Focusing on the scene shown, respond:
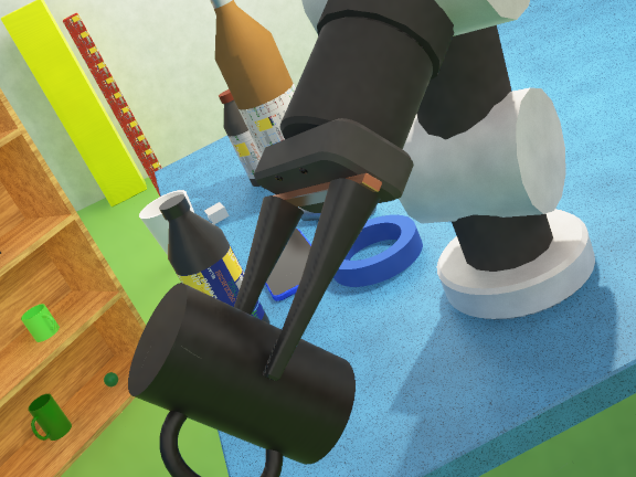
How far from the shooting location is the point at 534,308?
2.152 feet

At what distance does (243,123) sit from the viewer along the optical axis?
46.26 inches

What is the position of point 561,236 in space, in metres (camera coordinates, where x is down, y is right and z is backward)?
(-0.001, 0.220, -0.685)

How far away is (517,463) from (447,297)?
2.533 feet

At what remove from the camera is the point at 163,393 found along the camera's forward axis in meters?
0.376

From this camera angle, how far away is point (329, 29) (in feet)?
1.466

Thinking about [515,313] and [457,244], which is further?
[457,244]

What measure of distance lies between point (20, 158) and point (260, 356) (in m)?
1.720

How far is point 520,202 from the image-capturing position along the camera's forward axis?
0.613 m

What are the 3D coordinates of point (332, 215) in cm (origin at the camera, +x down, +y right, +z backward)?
(-1.2, 0.8, -39.0)

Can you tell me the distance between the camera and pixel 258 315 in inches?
31.85

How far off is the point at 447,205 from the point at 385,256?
166 mm

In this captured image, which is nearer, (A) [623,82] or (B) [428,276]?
(B) [428,276]

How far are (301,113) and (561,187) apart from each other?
0.324 metres

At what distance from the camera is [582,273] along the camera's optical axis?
663 millimetres

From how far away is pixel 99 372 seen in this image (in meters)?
2.257

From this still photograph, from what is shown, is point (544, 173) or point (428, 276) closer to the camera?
point (544, 173)

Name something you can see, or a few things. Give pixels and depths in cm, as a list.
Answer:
- mug [232,392]: 38.3 cm
